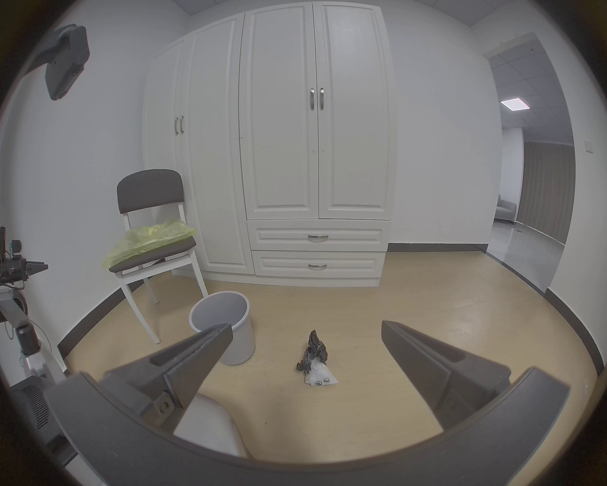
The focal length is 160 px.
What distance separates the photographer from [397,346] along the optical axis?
72mm

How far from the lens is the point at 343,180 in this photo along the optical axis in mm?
770

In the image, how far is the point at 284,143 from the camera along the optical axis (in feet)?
2.365

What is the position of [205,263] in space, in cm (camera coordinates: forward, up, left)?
(103.9, -14.1, 68.7)

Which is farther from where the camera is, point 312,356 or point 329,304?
point 329,304

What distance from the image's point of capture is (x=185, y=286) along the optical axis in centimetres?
101.5

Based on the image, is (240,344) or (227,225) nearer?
(240,344)

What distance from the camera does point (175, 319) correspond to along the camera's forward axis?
0.725 metres

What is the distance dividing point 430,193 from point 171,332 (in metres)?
2.136

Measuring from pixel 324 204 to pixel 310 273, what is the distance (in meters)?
0.415

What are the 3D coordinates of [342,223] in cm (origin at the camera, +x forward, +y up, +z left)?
(84.8, 10.6, -20.5)

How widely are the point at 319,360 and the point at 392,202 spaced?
2.609 ft

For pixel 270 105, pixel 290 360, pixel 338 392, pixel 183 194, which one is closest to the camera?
pixel 338 392

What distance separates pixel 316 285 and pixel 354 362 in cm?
52.6

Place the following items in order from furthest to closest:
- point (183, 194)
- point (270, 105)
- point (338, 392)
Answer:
1. point (183, 194)
2. point (270, 105)
3. point (338, 392)

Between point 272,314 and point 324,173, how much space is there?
30.17 inches

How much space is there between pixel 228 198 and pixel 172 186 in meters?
0.349

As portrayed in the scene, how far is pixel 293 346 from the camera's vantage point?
2.085 feet

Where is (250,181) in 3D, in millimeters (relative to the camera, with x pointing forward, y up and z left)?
(807, 322, 276)

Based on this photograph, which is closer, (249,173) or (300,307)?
(249,173)

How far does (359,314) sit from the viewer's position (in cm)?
79.4

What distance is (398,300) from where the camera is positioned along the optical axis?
86.2 centimetres

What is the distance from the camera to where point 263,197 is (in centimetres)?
83.5
